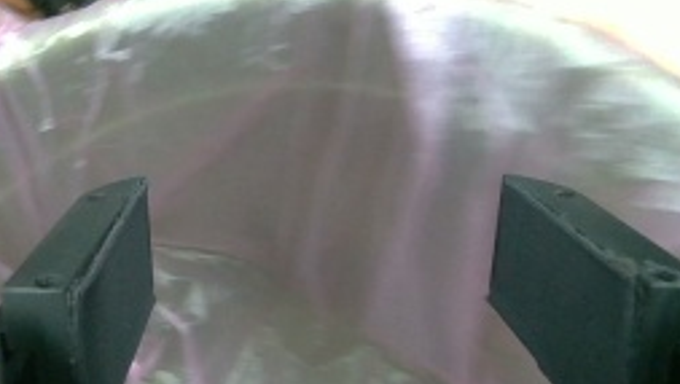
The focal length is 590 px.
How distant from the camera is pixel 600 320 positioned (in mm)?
80

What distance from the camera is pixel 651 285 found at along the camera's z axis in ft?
0.236

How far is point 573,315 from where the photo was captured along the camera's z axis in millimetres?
87

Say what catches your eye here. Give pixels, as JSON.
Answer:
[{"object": "pink liner", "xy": [350, 146]}]

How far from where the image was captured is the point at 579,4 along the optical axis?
39.7 cm

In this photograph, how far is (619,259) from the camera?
79 mm
